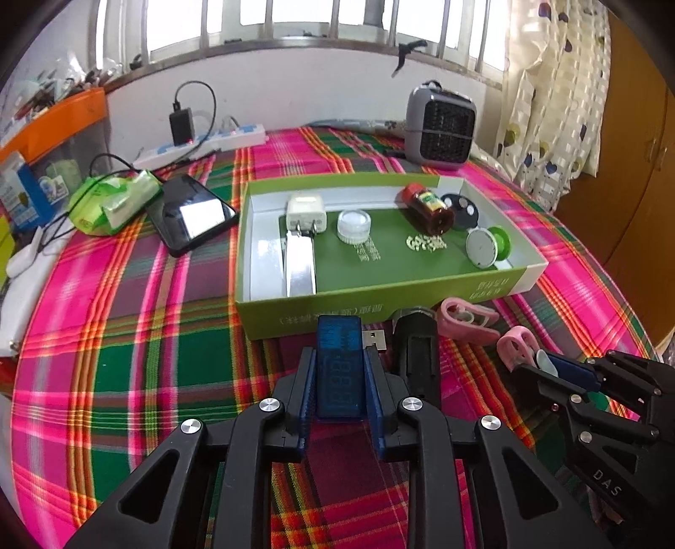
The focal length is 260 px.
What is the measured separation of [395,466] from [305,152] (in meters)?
0.407

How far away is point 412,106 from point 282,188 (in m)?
0.238

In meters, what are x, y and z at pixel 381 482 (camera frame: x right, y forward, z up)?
(0.022, 0.100, -0.095)

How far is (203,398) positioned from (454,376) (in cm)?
14.8

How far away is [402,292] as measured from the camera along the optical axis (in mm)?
143

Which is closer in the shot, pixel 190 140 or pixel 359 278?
pixel 359 278

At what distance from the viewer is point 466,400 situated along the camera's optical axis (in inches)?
5.10

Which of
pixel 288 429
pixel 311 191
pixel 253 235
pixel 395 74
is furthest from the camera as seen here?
pixel 395 74

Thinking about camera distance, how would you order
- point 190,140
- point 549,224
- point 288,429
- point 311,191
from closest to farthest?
1. point 288,429
2. point 311,191
3. point 549,224
4. point 190,140

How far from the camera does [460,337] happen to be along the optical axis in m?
0.152

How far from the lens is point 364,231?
20.6cm

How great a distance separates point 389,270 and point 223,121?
430mm

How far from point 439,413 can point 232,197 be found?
0.907 feet

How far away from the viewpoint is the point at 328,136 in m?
0.447

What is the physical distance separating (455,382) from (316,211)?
0.531 ft

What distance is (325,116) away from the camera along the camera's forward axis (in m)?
0.498

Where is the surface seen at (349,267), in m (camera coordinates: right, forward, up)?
(0.009, 0.194, 0.015)

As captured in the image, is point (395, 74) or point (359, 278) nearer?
point (359, 278)

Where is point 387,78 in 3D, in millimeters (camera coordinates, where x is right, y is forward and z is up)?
(118, 451, 482)

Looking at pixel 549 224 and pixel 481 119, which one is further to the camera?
pixel 481 119

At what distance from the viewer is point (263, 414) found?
0.233ft

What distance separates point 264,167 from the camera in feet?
1.012

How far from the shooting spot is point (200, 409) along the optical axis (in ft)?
0.387
